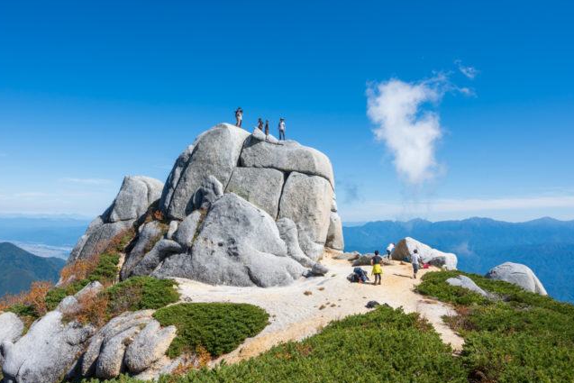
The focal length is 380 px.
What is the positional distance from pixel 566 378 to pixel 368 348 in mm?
5652

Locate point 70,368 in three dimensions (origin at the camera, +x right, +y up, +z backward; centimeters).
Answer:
(-1112, -907, -1926)

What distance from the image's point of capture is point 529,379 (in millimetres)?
11252

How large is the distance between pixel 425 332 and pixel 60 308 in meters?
20.1

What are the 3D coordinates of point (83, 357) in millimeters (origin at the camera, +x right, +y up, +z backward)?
(-10225, -8310, -18801)

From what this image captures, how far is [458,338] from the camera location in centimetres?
1781

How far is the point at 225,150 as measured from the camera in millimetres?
39399

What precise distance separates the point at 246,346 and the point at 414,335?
25.9ft

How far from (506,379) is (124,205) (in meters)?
38.6

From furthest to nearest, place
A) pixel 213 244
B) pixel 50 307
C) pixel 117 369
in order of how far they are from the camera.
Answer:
pixel 213 244
pixel 50 307
pixel 117 369

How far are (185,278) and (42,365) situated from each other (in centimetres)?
1078

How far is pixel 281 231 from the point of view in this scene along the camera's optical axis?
36655 mm

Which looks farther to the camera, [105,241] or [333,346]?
[105,241]

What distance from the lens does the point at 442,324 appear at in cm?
1956

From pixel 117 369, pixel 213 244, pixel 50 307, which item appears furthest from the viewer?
pixel 213 244

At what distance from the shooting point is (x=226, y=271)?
2871 centimetres

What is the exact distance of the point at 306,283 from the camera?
2848 cm

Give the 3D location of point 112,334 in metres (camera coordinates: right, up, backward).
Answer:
(-8.74, -7.15, -18.73)

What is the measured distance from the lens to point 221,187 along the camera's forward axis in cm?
3600

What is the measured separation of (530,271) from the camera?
1474 inches

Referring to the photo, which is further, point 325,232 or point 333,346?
point 325,232

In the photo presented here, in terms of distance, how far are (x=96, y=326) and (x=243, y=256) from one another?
11537 mm

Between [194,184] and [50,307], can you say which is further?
[194,184]
